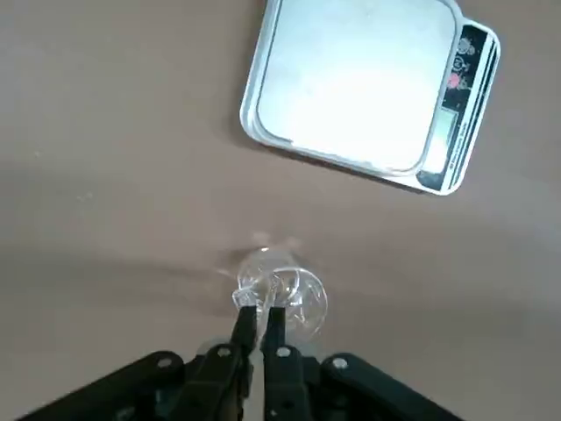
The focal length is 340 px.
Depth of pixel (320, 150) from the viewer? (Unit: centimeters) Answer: Pixel (320, 150) sits about 25.5 cm away.
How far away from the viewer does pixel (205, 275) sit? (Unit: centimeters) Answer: Somewhere near 28.5 cm.
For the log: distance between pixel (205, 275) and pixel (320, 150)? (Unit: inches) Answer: ~5.5 in
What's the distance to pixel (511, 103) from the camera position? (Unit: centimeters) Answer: 32.2 cm from the camera.
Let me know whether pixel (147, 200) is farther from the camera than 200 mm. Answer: yes
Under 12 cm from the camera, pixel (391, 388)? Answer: yes
